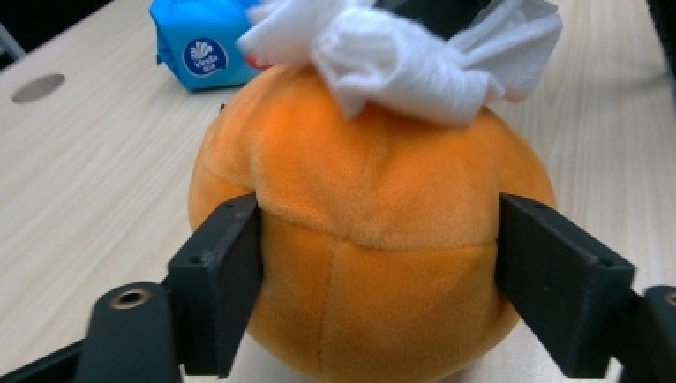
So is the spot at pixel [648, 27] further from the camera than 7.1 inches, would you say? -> yes
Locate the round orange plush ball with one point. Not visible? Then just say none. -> [369, 221]
